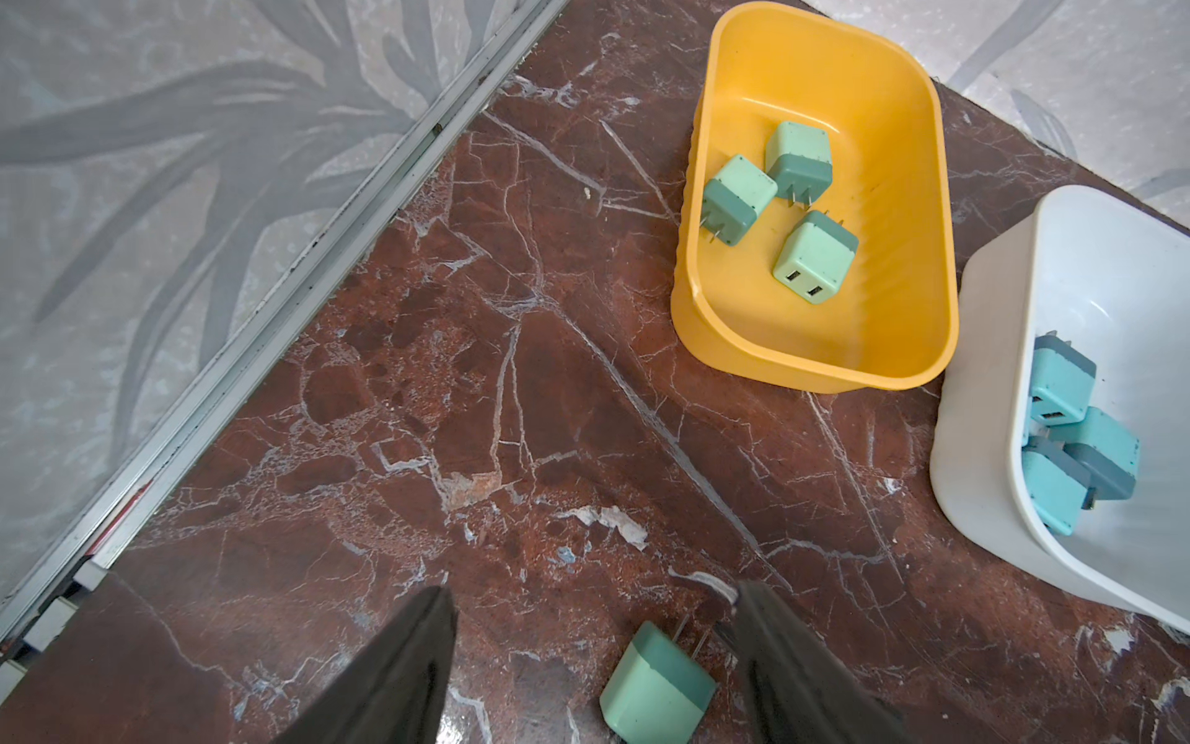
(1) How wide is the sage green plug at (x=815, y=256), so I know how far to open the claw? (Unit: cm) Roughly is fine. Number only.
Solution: 4
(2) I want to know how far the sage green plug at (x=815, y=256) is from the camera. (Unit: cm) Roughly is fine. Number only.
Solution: 28
